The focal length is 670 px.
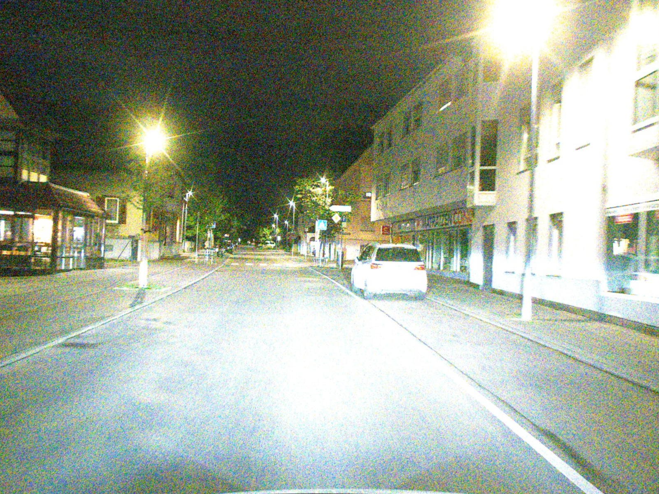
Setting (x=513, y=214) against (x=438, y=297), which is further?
(x=513, y=214)

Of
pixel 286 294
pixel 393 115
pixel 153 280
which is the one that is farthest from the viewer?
pixel 393 115

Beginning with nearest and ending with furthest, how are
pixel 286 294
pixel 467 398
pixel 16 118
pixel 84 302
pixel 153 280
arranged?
pixel 467 398 → pixel 84 302 → pixel 286 294 → pixel 153 280 → pixel 16 118

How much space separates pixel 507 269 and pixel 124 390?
16.3 metres

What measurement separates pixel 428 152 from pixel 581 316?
1930 cm

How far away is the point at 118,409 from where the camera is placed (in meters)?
6.18

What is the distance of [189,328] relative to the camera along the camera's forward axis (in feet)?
39.6

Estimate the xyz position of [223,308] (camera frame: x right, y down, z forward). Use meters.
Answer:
(-2.53, 1.40, 15.78)

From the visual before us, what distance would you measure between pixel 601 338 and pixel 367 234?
50.5 metres

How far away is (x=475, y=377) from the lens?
806cm

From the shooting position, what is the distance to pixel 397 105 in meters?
39.2

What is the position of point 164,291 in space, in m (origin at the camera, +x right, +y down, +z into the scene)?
(-5.05, 1.31, 20.23)

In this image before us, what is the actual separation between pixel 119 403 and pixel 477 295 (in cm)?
1558

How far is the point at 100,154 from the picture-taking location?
4038 cm

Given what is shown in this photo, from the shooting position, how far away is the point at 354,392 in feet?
23.4

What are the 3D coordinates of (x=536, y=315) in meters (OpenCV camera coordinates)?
(4.60, 1.45, 14.90)

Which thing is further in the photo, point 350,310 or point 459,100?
point 459,100

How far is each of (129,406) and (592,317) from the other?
11302 mm

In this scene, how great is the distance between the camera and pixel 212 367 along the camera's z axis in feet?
27.7

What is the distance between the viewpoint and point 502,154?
2236 centimetres

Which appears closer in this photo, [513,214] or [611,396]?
[611,396]

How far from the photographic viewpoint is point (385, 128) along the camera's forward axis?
4346cm

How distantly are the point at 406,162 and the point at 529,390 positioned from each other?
30665mm
